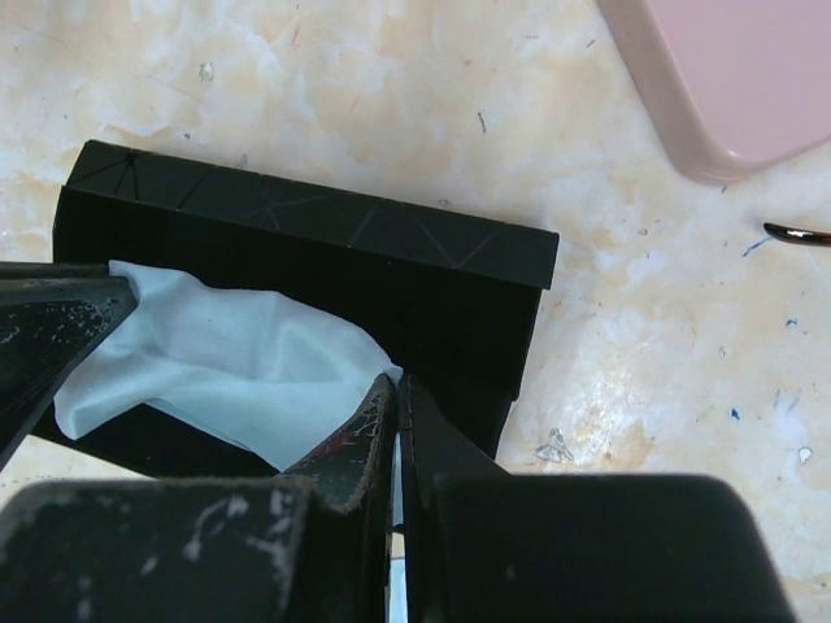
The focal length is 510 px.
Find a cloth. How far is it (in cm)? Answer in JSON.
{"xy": [257, 369], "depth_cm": 16.0}
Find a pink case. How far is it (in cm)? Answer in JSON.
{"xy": [731, 74], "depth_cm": 13.9}
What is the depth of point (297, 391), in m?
0.159
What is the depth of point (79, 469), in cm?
21.1
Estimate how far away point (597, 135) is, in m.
0.172
